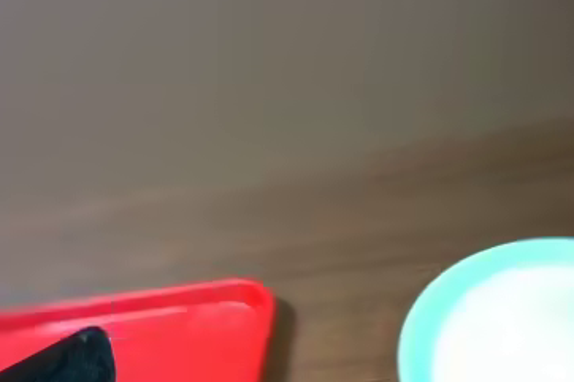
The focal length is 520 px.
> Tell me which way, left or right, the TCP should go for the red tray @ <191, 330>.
Left.
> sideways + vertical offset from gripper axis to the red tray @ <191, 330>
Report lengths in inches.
Left 5.1 inches / down 8.2 inches.
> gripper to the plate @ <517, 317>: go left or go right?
Right.
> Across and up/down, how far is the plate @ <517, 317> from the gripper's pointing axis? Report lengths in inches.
Right 3.9 inches / down 6.1 inches.
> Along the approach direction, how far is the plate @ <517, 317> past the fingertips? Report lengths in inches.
Around 7.4 inches.
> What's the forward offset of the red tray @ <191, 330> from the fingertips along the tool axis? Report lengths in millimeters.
Around 231 millimeters.
